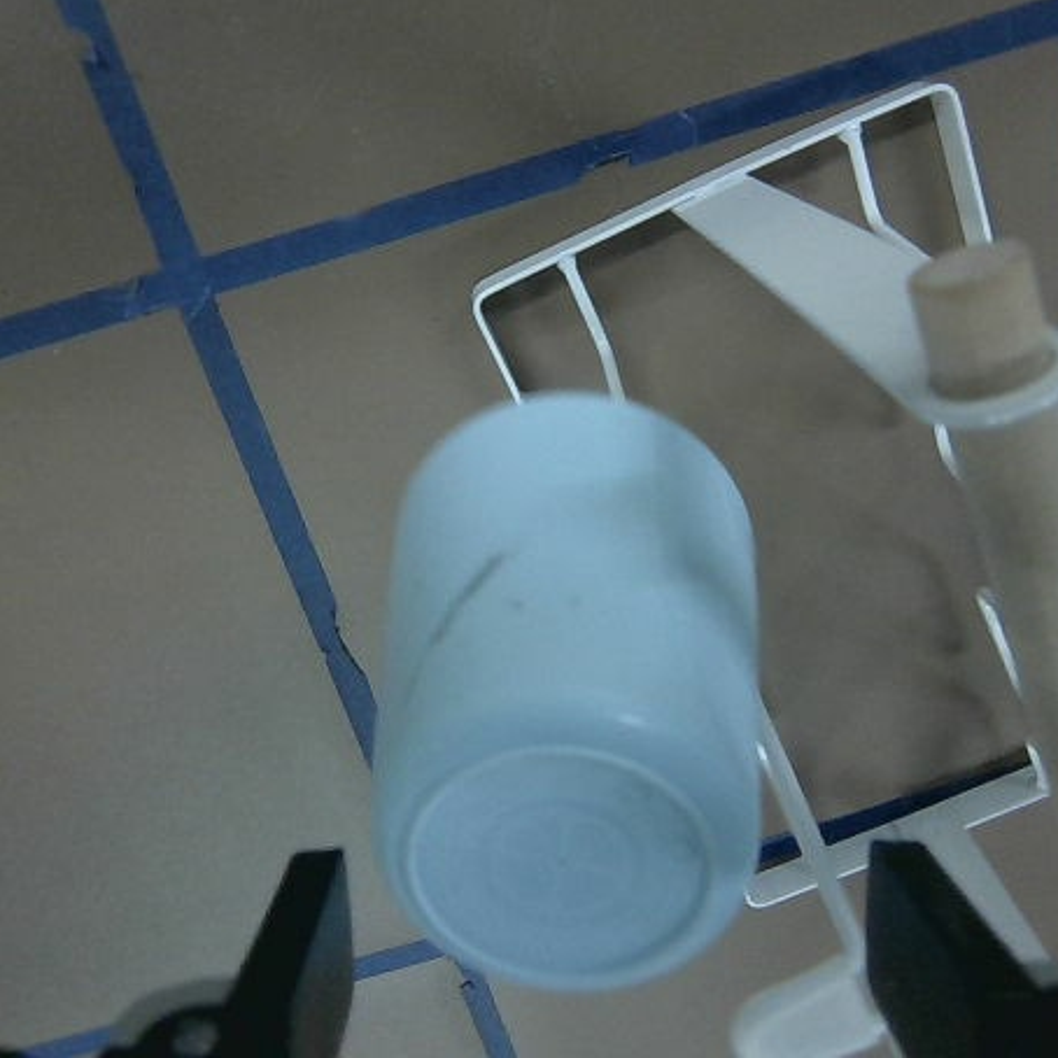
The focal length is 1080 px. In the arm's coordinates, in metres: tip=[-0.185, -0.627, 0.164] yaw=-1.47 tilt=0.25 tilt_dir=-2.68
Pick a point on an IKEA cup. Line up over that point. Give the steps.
IKEA cup: at (567, 637)
Going straight down, the gripper lands at: (600, 872)
Error right in the picture ≈ -0.004 m
Error up in the picture ≈ 0.034 m
Picture right, in the arm's axes = (cos(yaw), sin(yaw)) = (cos(-1.47), sin(-1.47)) = (0.101, -0.995)
Picture up, in the arm's axes = (-sin(yaw), cos(yaw)) = (0.995, 0.101)
Move = error right · picture right + error up · picture up = -0.004 · (0.101, -0.995) + 0.034 · (0.995, 0.101) = (0.033, 0.007) m
Goal = tip + move = (-0.185, -0.627) + (0.033, 0.007) = (-0.152, -0.620) m
Length of the move = √(0.033² + 0.007²) = 0.034 m
Already lined up (within 0.02 m)? 0.034 ≥ 0.02, so no
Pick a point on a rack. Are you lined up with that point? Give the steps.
Rack: at (826, 280)
Going straight down, the gripper lands at: (600, 872)
Error right in the picture ≈ 0.044 m
Error up in the picture ≈ 0.080 m
Picture right, in the arm's axes = (cos(yaw), sin(yaw)) = (cos(-1.47), sin(-1.47)) = (0.101, -0.995)
Picture up, in the arm's axes = (-sin(yaw), cos(yaw)) = (0.995, 0.101)
Move = error right · picture right + error up · picture up = 0.044 · (0.101, -0.995) + 0.080 · (0.995, 0.101) = (0.084, -0.036) m
Goal = tip + move = (-0.185, -0.627) + (0.084, -0.036) = (-0.101, -0.663) m
Length of the move = √(0.084² + (-0.036)²) = 0.091 m
Lined up (within 0.02 m)? 0.091 ≥ 0.02, so no
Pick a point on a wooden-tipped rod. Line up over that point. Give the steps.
Wooden-tipped rod: at (975, 334)
Going straight down, the gripper lands at: (600, 872)
Error right in the picture ≈ 0.040 m
Error up in the picture ≈ 0.083 m
Picture right, in the arm's axes = (cos(yaw), sin(yaw)) = (cos(-1.47), sin(-1.47)) = (0.101, -0.995)
Picture up, in the arm's axes = (-sin(yaw), cos(yaw)) = (0.995, 0.101)
Move = error right · picture right + error up · picture up = 0.040 · (0.101, -0.995) + 0.083 · (0.995, 0.101) = (0.087, -0.031) m
Goal = tip + move = (-0.185, -0.627) + (0.087, -0.031) = (-0.098, -0.658) m
Length of the move = √(0.087² + (-0.031)²) = 0.092 m
Already lined up (within 0.02 m)? 0.092 ≥ 0.02, so no
